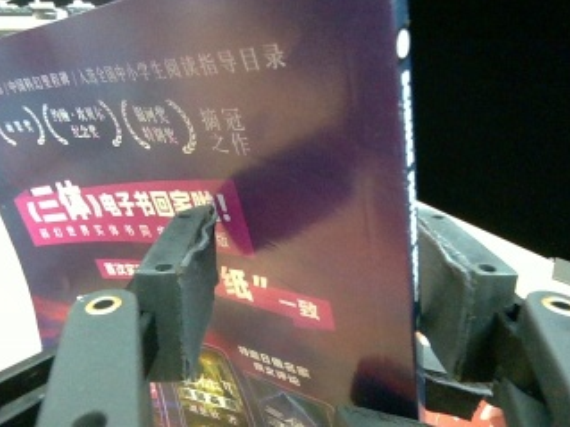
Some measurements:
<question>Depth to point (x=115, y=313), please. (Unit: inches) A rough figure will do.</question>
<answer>~3 in</answer>
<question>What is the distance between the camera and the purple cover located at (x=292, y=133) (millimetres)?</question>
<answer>~102 mm</answer>
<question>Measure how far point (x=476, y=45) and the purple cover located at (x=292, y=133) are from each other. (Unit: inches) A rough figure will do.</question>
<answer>~41 in</answer>
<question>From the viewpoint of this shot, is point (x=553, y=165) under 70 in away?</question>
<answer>Yes</answer>
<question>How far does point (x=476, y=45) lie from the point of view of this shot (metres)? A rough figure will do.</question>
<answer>~0.94 m</answer>
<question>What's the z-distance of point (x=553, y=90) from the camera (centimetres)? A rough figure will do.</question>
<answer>~84 cm</answer>
